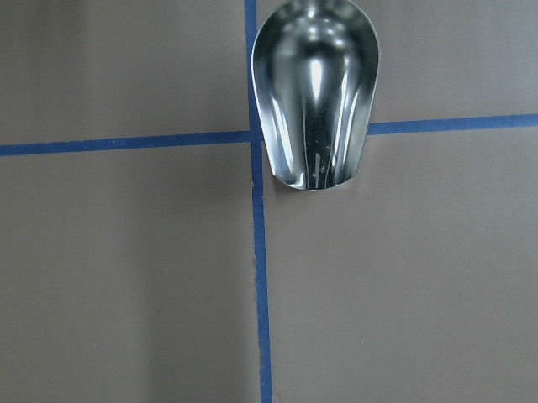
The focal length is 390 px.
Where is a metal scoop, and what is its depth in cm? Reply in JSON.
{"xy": [316, 48], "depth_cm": 29.7}
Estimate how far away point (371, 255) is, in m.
0.333
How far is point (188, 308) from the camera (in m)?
0.343
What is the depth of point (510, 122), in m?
0.326
